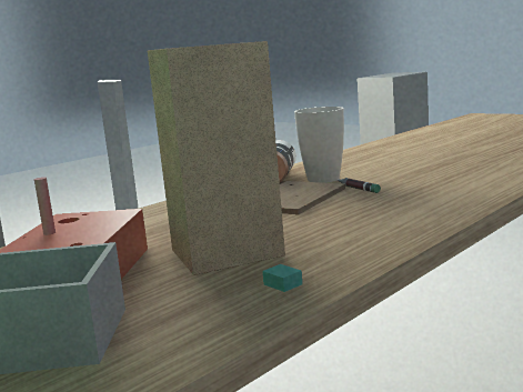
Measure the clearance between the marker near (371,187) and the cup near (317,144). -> About 23mm.
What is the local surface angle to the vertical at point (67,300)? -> About 0°.
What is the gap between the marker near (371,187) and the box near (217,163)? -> About 259mm.
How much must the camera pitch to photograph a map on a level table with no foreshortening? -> About 77°.
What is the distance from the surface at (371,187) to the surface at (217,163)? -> About 394mm.
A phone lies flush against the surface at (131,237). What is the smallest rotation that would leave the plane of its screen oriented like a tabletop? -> About 90°.
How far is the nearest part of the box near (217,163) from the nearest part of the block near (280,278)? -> About 65mm.
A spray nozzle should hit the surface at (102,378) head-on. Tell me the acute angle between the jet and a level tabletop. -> About 90°.
